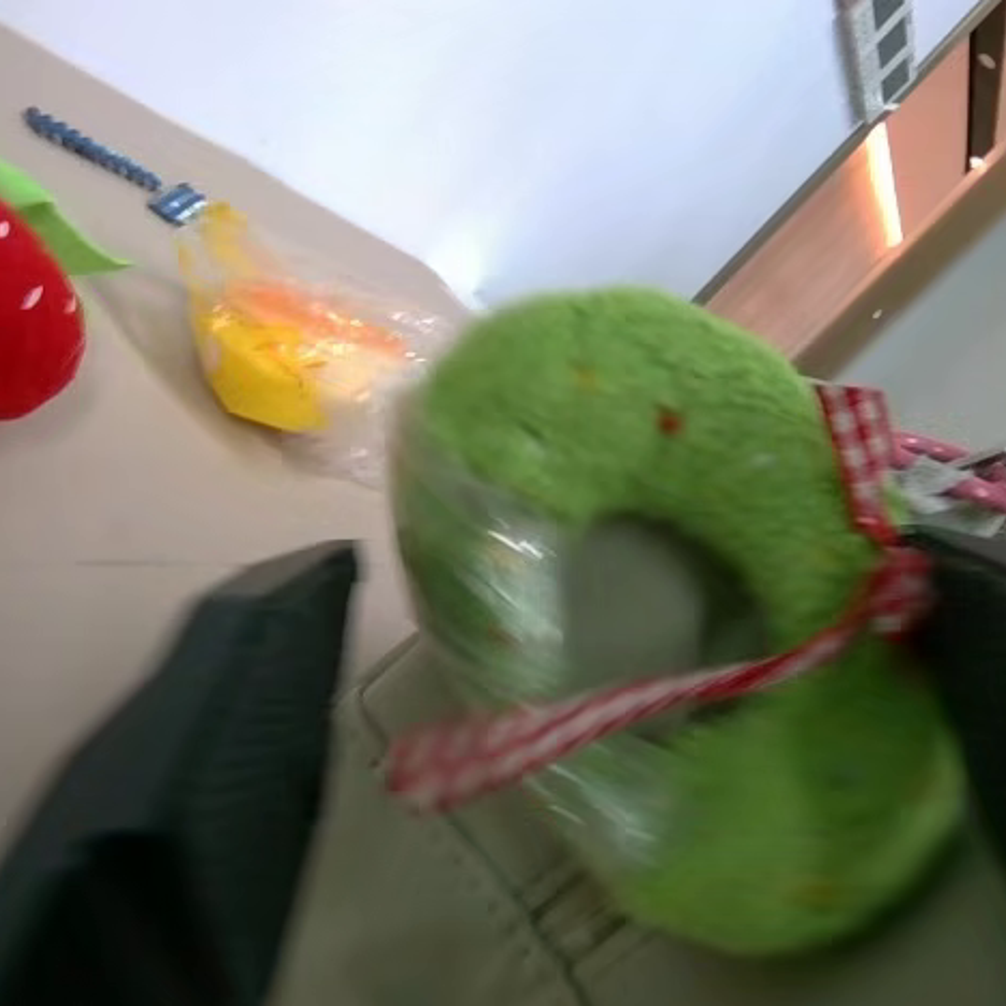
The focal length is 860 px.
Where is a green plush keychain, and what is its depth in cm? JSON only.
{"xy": [764, 822], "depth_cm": 9.2}
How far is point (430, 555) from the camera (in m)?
0.098
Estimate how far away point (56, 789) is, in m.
0.061
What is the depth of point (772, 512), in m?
0.099
